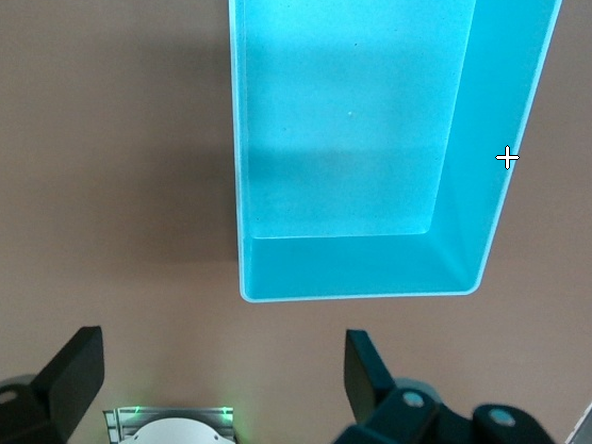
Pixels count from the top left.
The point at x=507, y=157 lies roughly 0.31 metres from the fingertips.
